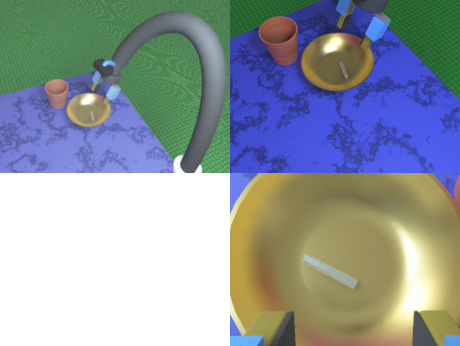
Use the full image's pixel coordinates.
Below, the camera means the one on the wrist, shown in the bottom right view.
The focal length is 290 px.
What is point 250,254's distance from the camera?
196 millimetres

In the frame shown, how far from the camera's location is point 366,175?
21.4 cm

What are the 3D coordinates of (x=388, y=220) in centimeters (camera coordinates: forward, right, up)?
(22.6, 3.3, 3.1)

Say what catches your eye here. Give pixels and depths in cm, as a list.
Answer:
- bowl (357, 235): 22.3 cm

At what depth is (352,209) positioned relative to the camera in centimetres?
22.6

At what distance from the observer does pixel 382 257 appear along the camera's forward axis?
22.3 cm

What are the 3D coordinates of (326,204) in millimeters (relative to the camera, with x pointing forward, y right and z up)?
(222, -14, 42)

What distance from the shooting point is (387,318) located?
0.213 meters

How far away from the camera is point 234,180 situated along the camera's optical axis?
224 millimetres

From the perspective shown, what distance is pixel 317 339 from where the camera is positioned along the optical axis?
7.88 inches

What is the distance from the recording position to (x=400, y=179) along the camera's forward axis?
21.1cm
